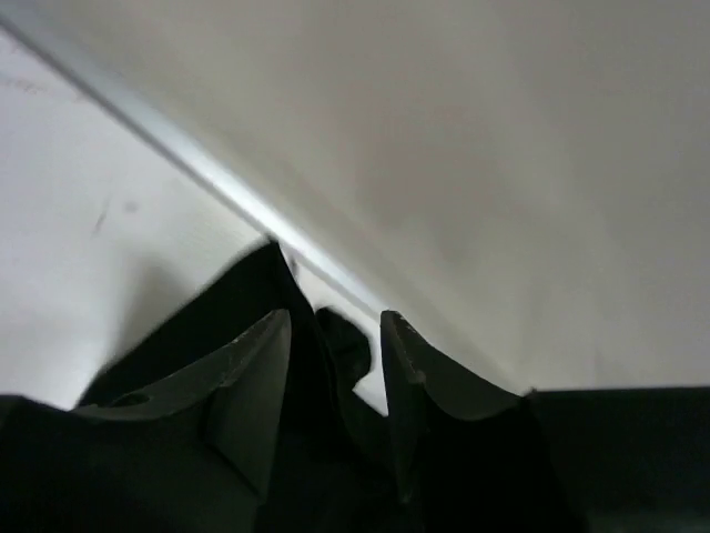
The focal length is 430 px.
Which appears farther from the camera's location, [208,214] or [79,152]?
[208,214]

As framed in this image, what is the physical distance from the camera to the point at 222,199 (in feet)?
1.100

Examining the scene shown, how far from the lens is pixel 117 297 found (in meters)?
0.269

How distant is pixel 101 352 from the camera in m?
0.259

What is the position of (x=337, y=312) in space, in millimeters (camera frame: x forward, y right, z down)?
(409, -8, 38)

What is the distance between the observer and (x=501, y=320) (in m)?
0.447

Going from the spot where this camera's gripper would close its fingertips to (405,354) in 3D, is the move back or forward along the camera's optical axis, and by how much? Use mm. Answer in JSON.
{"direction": "back", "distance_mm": 50}

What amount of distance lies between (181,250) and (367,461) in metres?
0.250

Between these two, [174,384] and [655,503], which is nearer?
[655,503]

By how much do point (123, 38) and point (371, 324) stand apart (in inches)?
12.33

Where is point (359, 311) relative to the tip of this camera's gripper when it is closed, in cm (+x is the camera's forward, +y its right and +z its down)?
(28.5, 1.8, 2.2)

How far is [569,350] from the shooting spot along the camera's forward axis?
47.0cm

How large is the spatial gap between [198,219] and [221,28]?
0.129 metres

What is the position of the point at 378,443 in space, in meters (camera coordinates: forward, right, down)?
(0.414, 0.031, 0.164)

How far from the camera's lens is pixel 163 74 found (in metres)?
0.276

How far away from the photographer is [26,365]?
0.758 feet

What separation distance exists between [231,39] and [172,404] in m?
0.246

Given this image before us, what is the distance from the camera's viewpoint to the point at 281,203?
1.172 feet

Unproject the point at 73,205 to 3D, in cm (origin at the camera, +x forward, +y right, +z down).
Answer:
(25.8, -16.5, -4.0)

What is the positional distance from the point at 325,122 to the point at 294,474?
268 millimetres

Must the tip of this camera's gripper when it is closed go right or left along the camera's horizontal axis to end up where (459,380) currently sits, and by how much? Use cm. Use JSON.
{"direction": "right", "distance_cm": 2.7}

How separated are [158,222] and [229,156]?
0.241 feet

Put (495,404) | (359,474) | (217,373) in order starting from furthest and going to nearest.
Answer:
(359,474) → (217,373) → (495,404)

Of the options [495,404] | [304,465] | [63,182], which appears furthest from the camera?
[304,465]

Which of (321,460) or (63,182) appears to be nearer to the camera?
(63,182)

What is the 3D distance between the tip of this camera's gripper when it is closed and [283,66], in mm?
184

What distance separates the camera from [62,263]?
25.0 cm
